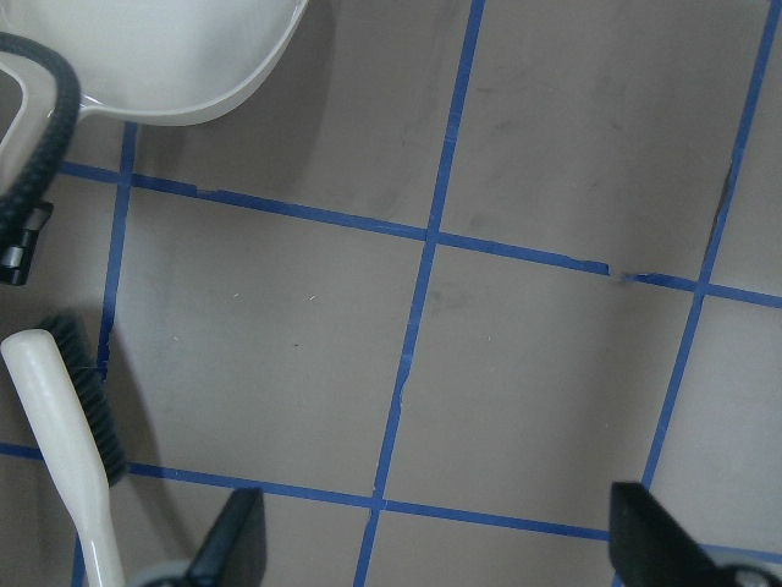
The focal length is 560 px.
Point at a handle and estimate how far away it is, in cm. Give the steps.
Pixel: (31, 354)
Edges: (47, 468), (97, 449)
Size in the image = √((97 − 47)² + (468 − 449)²) = 53 px
Actual size ≈ 3.7 cm
Distance from the camera = focal length × actual size / size in the image = 560 × 3.7 / 53 = 39.1 cm
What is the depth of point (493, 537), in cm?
51.0
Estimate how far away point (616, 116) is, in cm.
45.4
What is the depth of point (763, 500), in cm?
52.1
